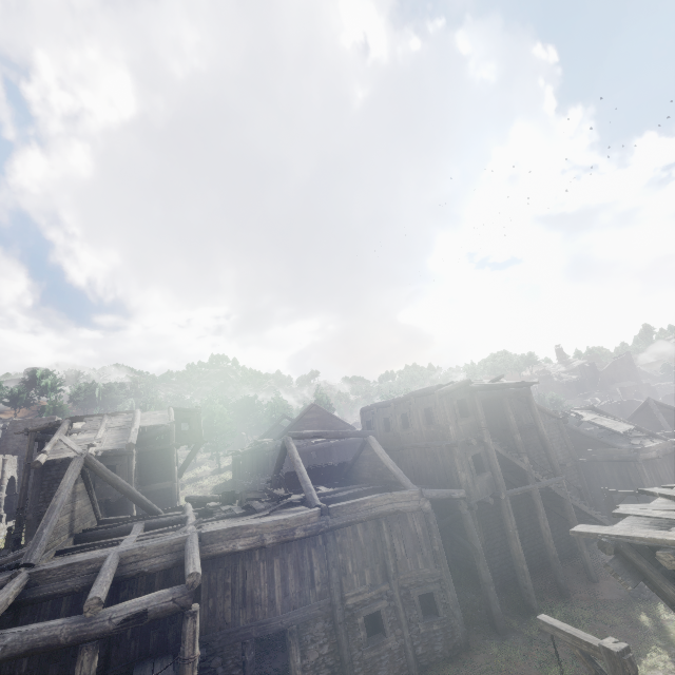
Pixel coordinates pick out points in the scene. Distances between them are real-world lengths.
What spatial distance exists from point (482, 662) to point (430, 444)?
854 cm

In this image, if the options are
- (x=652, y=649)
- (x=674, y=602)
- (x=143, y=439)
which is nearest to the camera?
(x=674, y=602)

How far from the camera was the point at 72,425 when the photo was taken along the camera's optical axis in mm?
25766

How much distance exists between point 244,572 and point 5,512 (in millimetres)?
39319

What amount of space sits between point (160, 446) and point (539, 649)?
81.7 ft

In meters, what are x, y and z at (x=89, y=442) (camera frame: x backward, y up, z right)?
(-22.44, -6.98, -16.51)

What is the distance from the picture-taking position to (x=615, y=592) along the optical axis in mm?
16500

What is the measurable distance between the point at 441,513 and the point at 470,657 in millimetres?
7890

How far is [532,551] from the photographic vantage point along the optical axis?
19297mm

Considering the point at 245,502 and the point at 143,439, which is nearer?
the point at 245,502

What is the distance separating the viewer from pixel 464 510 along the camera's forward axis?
15.6 m

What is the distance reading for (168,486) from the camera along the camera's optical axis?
24.9 meters

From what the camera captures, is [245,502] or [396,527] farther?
[245,502]

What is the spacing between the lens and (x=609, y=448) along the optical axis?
24.1 metres

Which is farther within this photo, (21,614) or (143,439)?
(143,439)

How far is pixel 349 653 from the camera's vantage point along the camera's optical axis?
1173 centimetres

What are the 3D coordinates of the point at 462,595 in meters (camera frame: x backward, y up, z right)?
(-17.22, -13.16, 6.38)

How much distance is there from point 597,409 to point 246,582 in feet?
101

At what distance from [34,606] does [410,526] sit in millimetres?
12575

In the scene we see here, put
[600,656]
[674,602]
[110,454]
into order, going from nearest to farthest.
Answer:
[600,656]
[674,602]
[110,454]

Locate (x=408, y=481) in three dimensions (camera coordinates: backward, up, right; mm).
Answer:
(-15680, -6688, 3307)

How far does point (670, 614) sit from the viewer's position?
13969mm

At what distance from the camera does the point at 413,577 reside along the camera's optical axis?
44.4 ft
